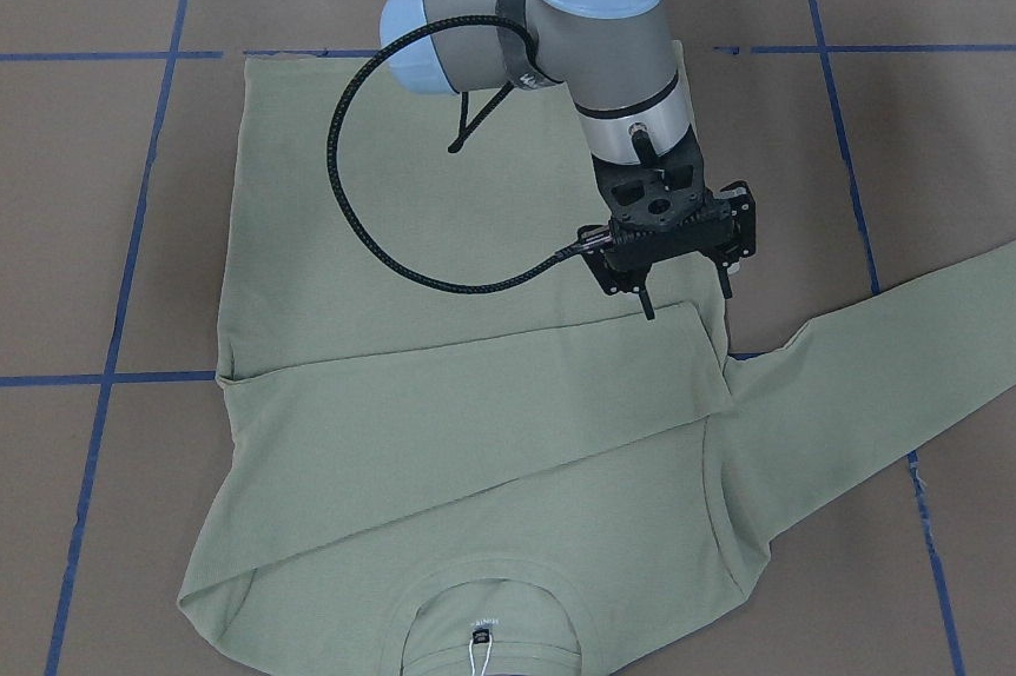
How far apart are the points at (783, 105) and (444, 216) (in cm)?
43.0
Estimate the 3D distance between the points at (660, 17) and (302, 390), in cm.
52.2
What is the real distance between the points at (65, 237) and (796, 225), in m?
0.80
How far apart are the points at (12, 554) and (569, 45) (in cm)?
68.3
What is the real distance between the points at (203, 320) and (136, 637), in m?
0.30
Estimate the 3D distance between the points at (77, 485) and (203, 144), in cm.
38.2
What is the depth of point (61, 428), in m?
0.79
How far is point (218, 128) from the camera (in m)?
0.93
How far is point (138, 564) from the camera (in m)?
0.74
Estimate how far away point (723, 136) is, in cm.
96.4
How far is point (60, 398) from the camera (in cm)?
80.5
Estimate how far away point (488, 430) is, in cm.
80.5
